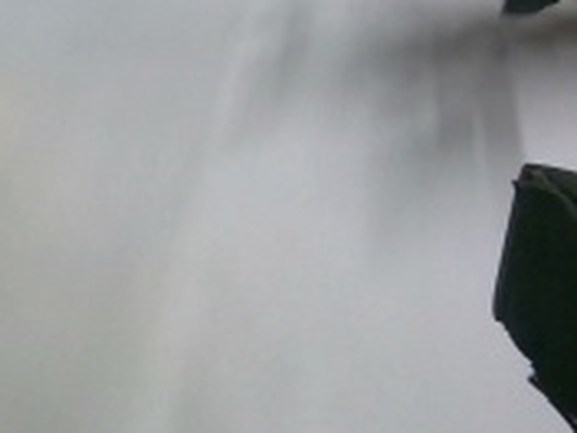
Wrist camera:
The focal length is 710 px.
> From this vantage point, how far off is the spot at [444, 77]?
~39.1 cm
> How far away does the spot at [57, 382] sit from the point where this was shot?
~24.2 cm
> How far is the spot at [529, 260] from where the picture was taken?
~9.9 cm
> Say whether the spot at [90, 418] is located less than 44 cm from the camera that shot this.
yes
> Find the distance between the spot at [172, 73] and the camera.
~36.9 cm
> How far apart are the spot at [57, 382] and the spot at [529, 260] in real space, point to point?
~18.8 cm
